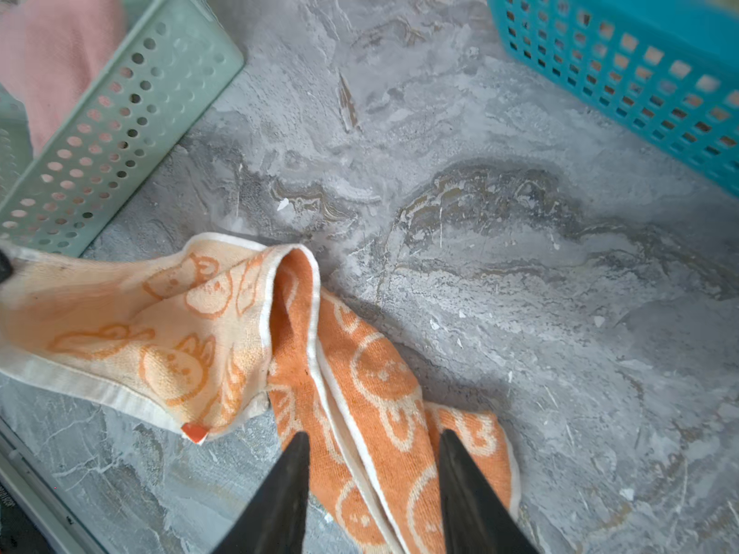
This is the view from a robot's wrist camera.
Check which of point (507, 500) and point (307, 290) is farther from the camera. point (307, 290)
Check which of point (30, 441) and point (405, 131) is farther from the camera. point (30, 441)
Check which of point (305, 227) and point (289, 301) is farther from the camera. point (305, 227)
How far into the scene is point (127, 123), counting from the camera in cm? 27.6 cm
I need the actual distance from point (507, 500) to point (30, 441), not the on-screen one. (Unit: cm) 49.2 cm
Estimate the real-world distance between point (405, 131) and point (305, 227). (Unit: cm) 10.6 cm
